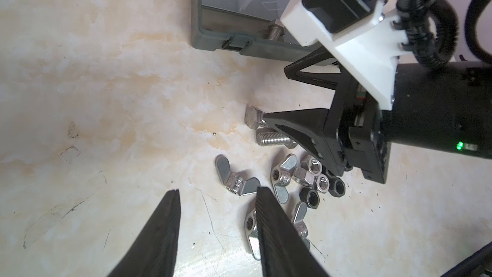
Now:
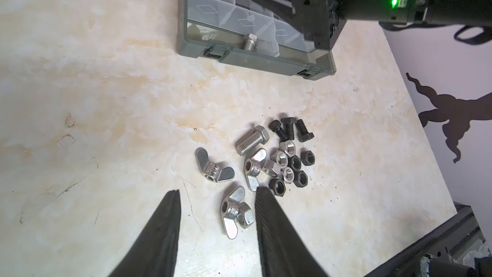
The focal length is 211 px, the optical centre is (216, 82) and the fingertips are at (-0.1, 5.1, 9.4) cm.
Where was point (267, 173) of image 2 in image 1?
[298, 181]
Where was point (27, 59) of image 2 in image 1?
[23, 63]
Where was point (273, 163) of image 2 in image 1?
[304, 171]
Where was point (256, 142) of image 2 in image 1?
[284, 145]
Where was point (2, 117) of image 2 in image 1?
out of view
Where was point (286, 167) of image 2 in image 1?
[319, 174]
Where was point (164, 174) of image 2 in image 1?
[181, 187]
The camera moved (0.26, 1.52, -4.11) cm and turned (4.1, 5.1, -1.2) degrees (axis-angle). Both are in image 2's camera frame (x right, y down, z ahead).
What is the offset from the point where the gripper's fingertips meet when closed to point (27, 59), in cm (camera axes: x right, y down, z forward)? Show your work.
Match in image 1: (23, 63)
Lens distortion: small
Corrected for the turn = (23, 63) rotated by (-4.1, -5.1, 1.2) degrees = (-13, 73)
Shift in x = -13 - 27 = -40 px
Pixels from centre = -13 - 216 = -229 px
Depth = (focal length × move right - pixels from centre × move ahead) / shift = (211 × 0.26 - (-229) × (-4.11)) / (-40) = (54.86 - 941.19) / (-40) = -886.33 / (-40) = 22.2 cm
Right of the camera ≈ -20.0 cm
Down from the camera ≈ -2.2 cm
From the fingertips = (right, down, depth) - fingertips = (-20.0, -2.2, 22.2) - (-0.1, 5.1, 9.4) = (-19.9, -7.3, 12.8) cm
Would the fingertips close on that exact spot? no
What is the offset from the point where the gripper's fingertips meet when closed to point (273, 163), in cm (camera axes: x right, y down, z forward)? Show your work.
Match in image 1: (304, 171)
Lens distortion: small
Corrected for the turn = (304, 171) rotated by (-4.1, -5.1, 1.2) degrees = (283, 188)
Shift in y = 188 - 163 = 25 px
Pixels from centre = 188 - 82 = 106 px
Depth = (focal length × move down - pixels from centre × move ahead) / shift = (211 × 1.52 - 106 × (-4.11)) / 25 = (320.72 - (-435.66)) / 25 = 756.38 / 25 = 30.3 cm
Right of the camera ≈ 8.2 cm
Down from the camera ≈ 10.9 cm
From the fingertips = (right, down, depth) - fingertips = (8.2, 10.9, 30.3) - (-0.1, 5.1, 9.4) = (8.3, 5.8, 20.9) cm
Would the fingertips close on that exact spot? no
